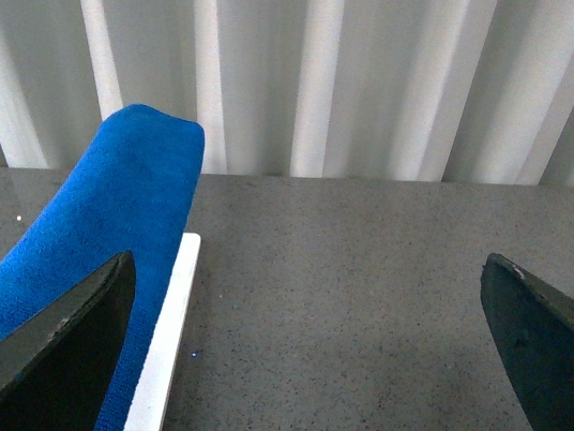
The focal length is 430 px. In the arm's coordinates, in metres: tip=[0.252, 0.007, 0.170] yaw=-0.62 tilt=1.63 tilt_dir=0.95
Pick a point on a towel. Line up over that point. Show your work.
Towel: pixel (95, 227)
Where the gripper would land: below the image
Offset right in the image ≈ -0.123 m
Offset up in the image ≈ 0.172 m
Image right, in the arm's axes = (cos(yaw), sin(yaw)) = (cos(-0.62), sin(-0.62)) = (0.814, -0.581)
Image up, in the arm's axes = (-sin(yaw), cos(yaw)) = (0.581, 0.814)
Move = offset right × image right + offset up × image up = -0.123 × (0.814, -0.581) + 0.172 × (0.581, 0.814) = (0.000, 0.211) m
Target = tip + move = (0.252, 0.007) + (0.000, 0.211) = (0.252, 0.218) m
Length of the move = √(0.000² + 0.211²) = 0.211 m
Lined up already (within 0.02 m)? 0.211 ≥ 0.02, so no
